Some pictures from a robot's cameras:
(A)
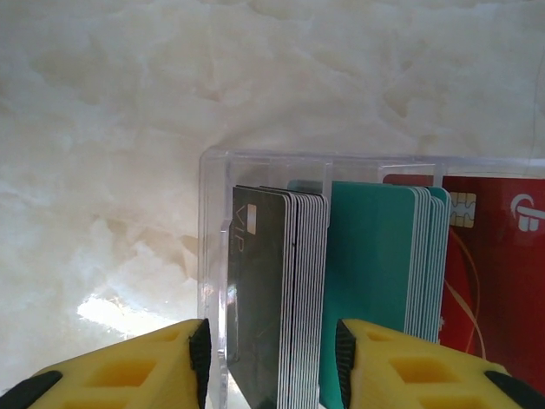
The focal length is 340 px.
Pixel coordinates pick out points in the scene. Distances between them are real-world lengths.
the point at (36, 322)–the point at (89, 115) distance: 0.11 m
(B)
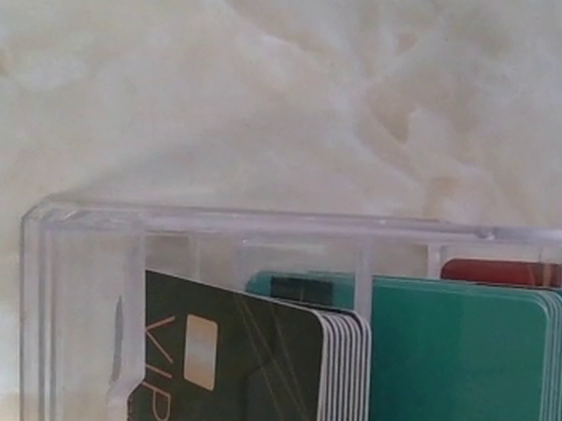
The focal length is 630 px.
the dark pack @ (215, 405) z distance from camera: 0.10 m
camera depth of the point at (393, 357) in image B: 0.09 m
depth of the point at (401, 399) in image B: 0.09 m
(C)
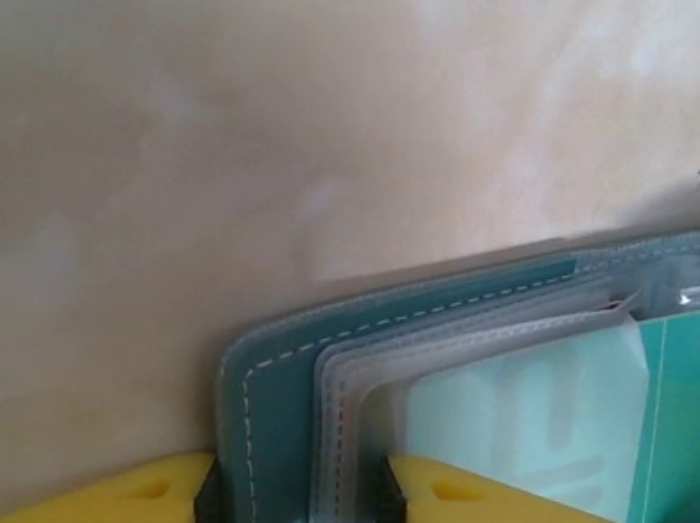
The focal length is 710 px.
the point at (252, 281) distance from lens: 0.08 m
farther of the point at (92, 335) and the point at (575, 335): the point at (575, 335)
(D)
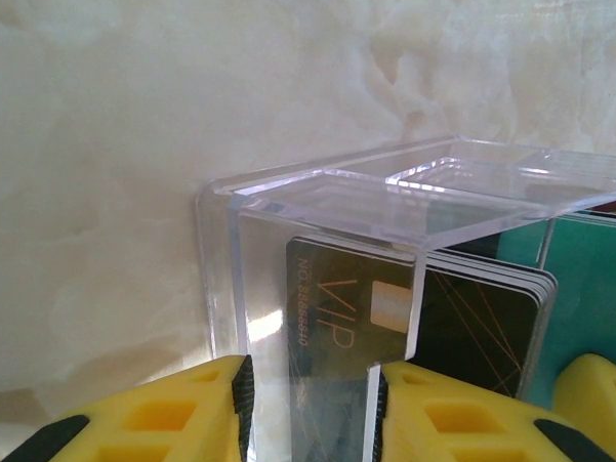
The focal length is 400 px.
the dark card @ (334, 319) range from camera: 0.10 m
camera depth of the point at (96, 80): 0.07 m
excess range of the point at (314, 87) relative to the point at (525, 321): 0.02 m
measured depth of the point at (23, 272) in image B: 0.13 m
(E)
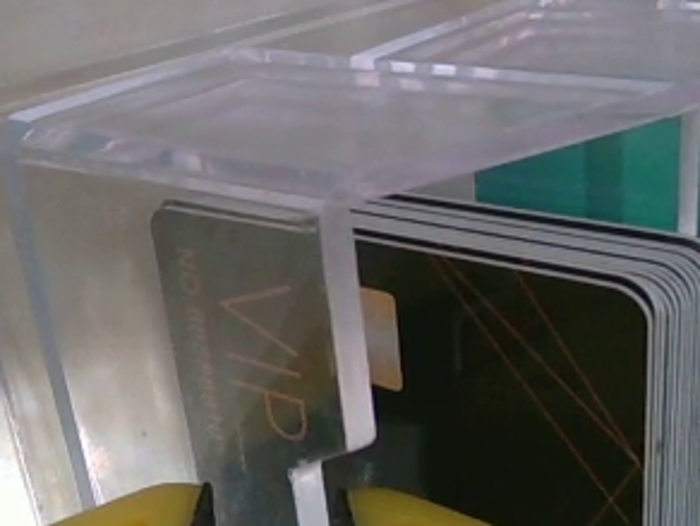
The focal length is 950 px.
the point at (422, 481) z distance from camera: 0.10 m
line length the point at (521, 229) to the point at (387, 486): 0.03 m
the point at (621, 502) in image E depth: 0.09 m
